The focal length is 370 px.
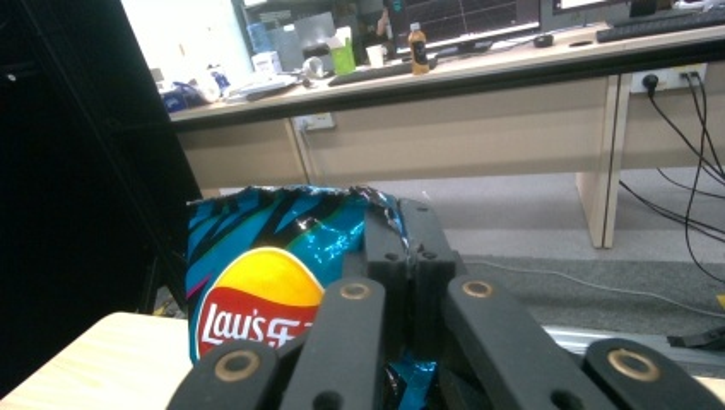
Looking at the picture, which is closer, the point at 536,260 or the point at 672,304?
the point at 672,304

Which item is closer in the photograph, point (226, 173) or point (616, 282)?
point (616, 282)

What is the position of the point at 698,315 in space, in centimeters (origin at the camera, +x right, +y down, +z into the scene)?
(97.8, 31.8, 107.7)

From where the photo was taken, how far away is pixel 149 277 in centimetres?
140.8

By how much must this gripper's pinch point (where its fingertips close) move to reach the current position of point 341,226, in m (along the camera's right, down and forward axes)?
(-0.016, 0.000, 0.009)

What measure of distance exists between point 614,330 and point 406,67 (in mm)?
1099

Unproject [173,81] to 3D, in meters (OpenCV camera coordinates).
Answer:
(-0.885, -0.586, 1.737)

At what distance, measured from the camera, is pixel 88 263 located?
4.036 feet

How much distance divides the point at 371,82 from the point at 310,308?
1341 mm

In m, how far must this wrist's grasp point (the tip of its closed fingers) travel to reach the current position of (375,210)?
0.009

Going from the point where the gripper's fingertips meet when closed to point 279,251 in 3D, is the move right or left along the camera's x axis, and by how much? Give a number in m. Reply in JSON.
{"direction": "left", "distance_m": 0.037}

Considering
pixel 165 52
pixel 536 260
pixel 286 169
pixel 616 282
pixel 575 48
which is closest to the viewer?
pixel 575 48

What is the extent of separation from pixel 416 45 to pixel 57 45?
1.094m

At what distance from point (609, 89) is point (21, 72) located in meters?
1.736

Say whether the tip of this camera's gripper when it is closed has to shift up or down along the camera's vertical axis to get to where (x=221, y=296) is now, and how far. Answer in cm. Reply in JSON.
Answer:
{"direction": "down", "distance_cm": 2.5}

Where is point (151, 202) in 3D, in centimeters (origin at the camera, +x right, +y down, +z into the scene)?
(-77.5, -1.3, 136.1)

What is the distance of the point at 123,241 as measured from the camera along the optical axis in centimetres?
136.1

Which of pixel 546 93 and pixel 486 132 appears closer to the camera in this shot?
pixel 546 93

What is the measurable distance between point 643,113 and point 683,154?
0.187 meters

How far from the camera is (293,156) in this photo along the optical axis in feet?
5.329

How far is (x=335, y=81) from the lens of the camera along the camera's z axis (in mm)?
1444

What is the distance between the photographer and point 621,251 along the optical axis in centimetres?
137.1

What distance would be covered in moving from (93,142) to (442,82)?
1130 mm

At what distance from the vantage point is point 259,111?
102.7 centimetres

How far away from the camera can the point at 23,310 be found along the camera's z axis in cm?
106.4

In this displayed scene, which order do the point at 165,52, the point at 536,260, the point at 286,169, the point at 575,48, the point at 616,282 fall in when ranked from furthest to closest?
the point at 165,52
the point at 286,169
the point at 536,260
the point at 616,282
the point at 575,48

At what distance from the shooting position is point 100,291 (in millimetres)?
1267
